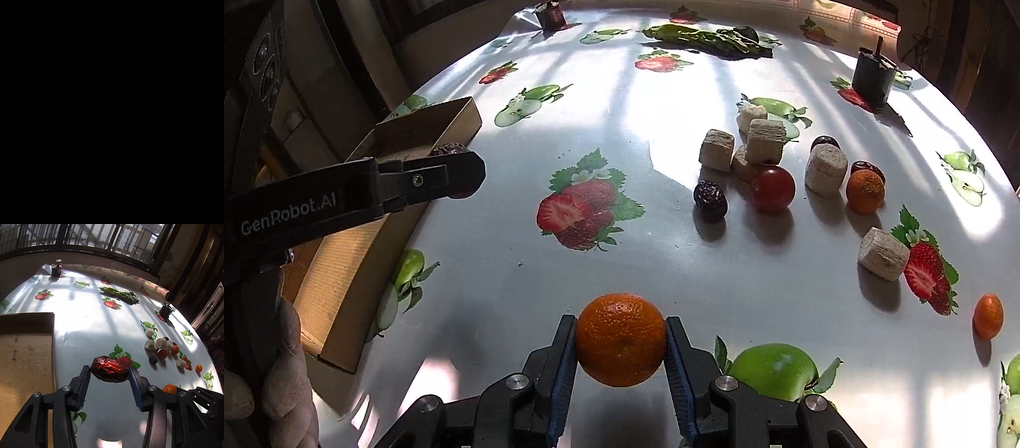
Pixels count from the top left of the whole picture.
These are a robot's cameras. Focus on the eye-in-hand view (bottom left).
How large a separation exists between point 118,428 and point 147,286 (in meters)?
0.754

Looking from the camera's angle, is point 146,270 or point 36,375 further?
point 146,270

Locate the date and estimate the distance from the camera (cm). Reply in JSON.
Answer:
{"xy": [109, 369], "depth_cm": 11.0}

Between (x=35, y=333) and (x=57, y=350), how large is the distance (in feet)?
0.247

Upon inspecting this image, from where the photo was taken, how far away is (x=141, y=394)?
7.0cm

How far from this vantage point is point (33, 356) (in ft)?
0.549

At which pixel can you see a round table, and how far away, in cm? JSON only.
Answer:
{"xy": [92, 327], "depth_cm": 28.0}

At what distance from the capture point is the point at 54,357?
19.0 centimetres

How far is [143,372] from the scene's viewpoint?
0.233m

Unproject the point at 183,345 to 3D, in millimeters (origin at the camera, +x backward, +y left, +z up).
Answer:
(-382, -309, -40)

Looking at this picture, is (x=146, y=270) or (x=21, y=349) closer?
(x=21, y=349)

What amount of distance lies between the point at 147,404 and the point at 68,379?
15.4 cm

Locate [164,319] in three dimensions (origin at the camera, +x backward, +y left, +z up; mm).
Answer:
(-485, -265, 88)

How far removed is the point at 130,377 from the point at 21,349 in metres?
0.220

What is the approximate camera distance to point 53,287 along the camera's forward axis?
14.40 inches

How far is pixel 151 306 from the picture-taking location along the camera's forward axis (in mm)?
526

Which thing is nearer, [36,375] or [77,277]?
[36,375]

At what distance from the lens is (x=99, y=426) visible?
0.421 ft

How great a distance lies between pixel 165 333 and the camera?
0.390 m
